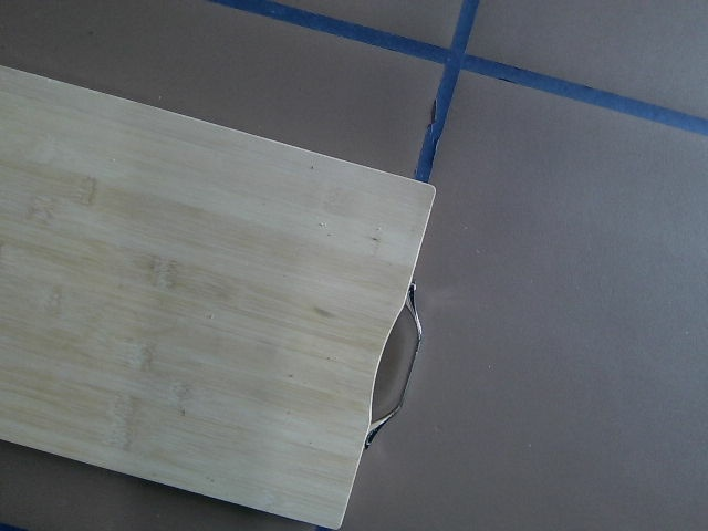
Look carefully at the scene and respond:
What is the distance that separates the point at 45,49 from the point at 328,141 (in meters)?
0.199

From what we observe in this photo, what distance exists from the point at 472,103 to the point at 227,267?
19.7cm

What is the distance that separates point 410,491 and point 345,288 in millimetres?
151

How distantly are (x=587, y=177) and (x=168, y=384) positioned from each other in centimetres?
31.5

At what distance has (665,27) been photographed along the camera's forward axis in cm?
33.8

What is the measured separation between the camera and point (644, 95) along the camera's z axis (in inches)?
13.42

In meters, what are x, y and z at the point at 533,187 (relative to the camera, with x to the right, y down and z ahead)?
(0.120, -0.052, 0.345)

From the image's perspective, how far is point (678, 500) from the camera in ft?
1.173

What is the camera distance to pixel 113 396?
34.5 cm

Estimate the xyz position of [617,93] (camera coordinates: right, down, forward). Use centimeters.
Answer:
(17.5, -11.4, 34.1)

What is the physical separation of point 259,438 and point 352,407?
6.7 cm

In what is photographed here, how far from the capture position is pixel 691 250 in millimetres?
347

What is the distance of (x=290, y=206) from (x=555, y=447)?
0.811 ft

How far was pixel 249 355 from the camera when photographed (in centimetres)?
34.3

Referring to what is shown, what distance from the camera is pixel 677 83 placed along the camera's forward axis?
0.340m

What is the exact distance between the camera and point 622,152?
0.343 m

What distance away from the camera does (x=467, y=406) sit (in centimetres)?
35.4

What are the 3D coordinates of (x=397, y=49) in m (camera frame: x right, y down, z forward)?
(0.028, -0.143, 0.340)
